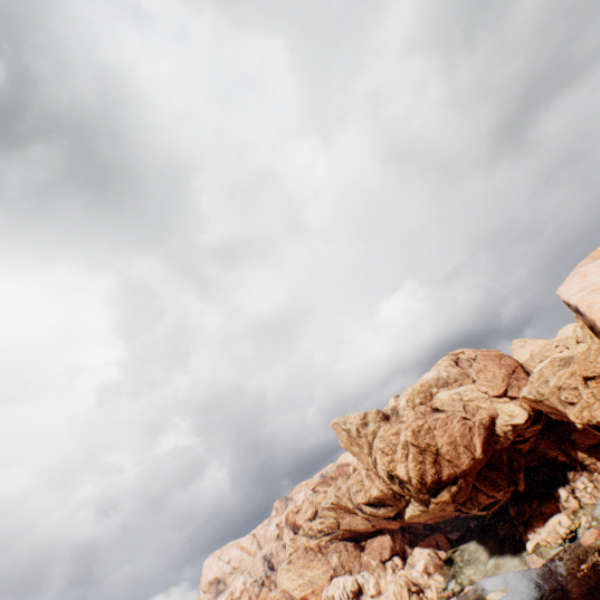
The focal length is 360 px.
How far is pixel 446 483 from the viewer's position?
67699 mm

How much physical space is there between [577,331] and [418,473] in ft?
129

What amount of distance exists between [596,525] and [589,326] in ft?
291

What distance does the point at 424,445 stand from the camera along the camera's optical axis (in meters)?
69.1

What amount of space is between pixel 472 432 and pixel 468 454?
420 centimetres

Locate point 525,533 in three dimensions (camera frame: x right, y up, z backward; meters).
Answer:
(48.28, -49.61, -72.13)

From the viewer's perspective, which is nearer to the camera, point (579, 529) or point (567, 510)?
point (579, 529)

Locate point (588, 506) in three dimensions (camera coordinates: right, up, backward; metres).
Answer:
(59.87, -42.78, -70.27)

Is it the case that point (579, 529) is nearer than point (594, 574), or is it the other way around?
point (594, 574)

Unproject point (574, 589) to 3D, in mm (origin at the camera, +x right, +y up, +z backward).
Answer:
(42308, -44278, -51433)

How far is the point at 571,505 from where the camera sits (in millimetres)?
71664

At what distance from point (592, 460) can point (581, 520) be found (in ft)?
43.9

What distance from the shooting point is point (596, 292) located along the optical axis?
25.8 ft

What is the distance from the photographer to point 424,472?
67535mm

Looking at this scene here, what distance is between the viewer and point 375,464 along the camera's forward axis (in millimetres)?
76124

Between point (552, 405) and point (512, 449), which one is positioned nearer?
point (552, 405)

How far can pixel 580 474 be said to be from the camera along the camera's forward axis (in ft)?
247

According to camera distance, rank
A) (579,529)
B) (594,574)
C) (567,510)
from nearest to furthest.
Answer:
(594,574), (579,529), (567,510)

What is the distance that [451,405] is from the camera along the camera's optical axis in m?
77.6

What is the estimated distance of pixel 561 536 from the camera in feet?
222

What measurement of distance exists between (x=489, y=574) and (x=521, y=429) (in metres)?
32.6

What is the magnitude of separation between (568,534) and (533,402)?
26266mm

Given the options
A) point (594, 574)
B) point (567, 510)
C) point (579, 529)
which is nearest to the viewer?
point (594, 574)
